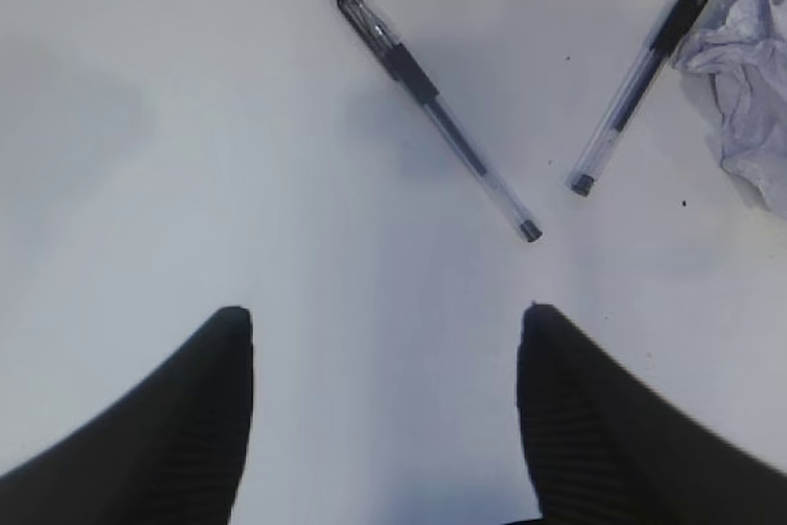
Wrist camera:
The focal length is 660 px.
gripper advance to level with the waste paper at pixel (767, 94) (m) = 0.20
the waste paper at pixel (767, 94) lateral displacement (m; count left as positive) = -0.18
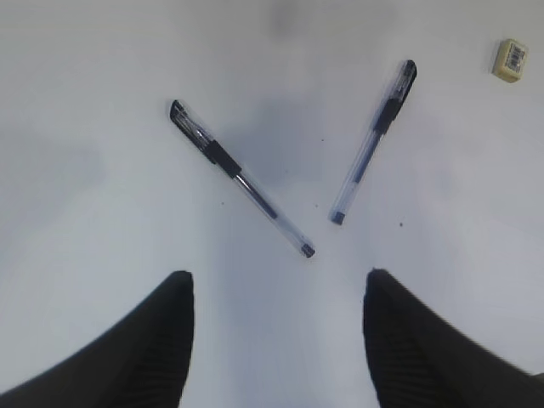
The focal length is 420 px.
gripper advance to level with the eraser at pixel (510, 59) (m) = 0.28
the eraser at pixel (510, 59) lateral displacement (m; use signs: + is left) = -0.20
